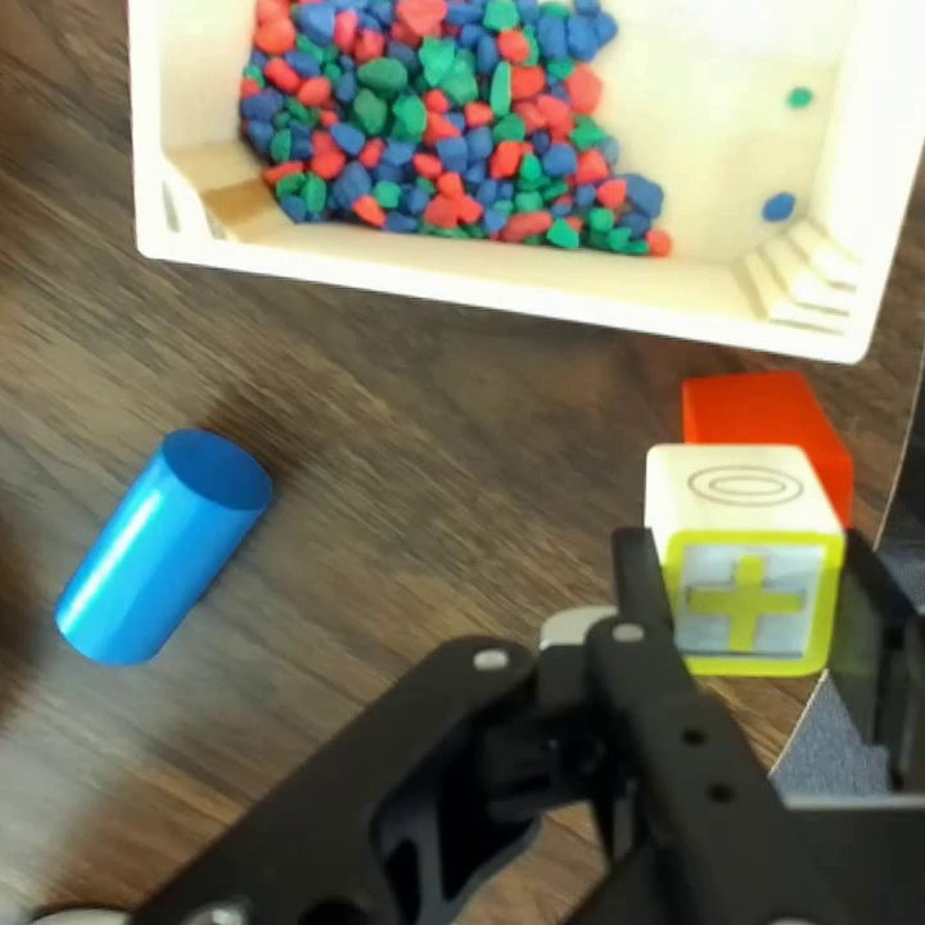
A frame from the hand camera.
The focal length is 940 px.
Camera depth of the blue cylinder seen at (197,499) relative to the wooden block seen at (739,511): farther.
To sit at the horizontal centre of the frame, the orange block seen at (756,406) should move left.
The side of the image the blue cylinder seen at (197,499) must move toward to reach the orange block seen at (756,406) is the right.
For horizontal centring in the image, the wooden block seen at (739,511) has to move to the left.
